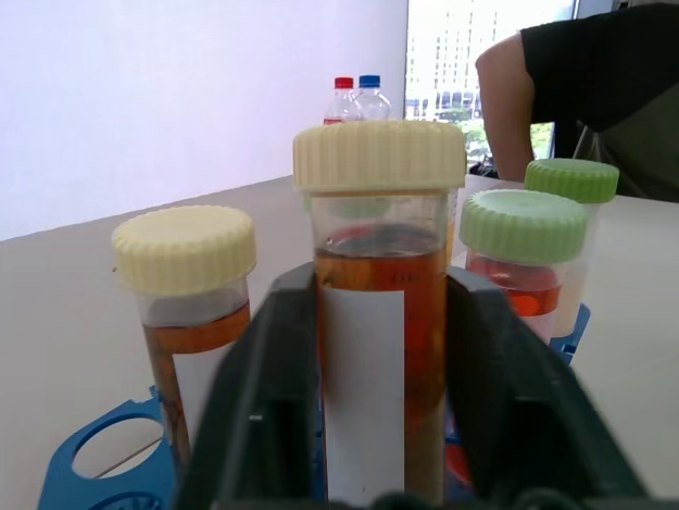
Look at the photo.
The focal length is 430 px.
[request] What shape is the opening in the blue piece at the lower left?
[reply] The opening is round, looking like an oval from this angle.
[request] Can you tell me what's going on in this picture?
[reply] A dark gripper is around a capped, clear container of reddish-brown liquid with a blank white label. Other capped containers stand nearby on a pale table, along with blue holders. In the background are two plastic bottles, a bright window and part of a person in dark clothing.
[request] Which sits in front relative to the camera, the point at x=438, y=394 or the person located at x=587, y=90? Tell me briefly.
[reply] The point at x=438, y=394.
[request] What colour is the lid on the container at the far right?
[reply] The lid on the far right is green.
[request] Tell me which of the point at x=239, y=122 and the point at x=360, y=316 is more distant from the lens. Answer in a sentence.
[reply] The point at x=239, y=122 is the farther one.
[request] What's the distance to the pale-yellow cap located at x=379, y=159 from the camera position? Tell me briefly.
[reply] Roughly 7.6 cm from the viewpoint.
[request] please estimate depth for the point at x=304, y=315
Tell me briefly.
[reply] 8.2 cm or so.
